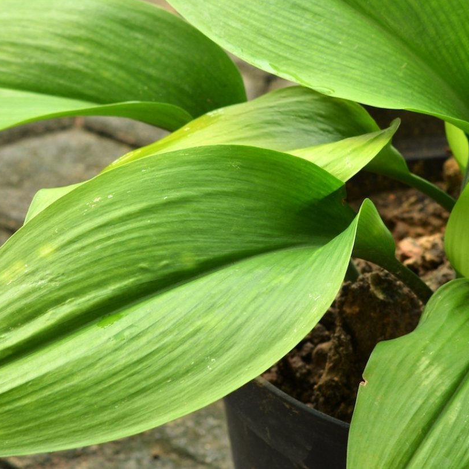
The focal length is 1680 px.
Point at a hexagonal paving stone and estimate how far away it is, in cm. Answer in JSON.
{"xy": [150, 446], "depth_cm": 133.6}
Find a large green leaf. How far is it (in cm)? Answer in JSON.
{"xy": [122, 306], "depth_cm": 84.2}
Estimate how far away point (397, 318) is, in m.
1.006
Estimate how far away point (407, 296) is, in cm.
101.1
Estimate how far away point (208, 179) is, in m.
0.879
